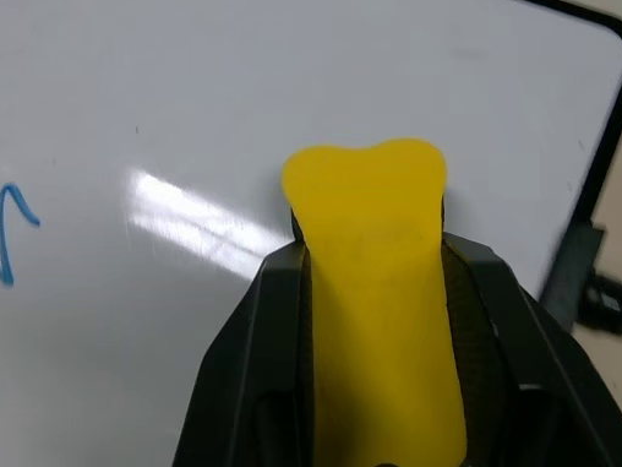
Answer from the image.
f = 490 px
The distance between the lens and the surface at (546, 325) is 2.7 inches.
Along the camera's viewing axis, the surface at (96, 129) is 5.7 inches out.
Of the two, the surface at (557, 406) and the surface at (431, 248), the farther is the surface at (431, 248).
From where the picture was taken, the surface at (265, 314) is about 2.8 inches away.
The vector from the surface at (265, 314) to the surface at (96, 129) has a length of 4.0 inches.
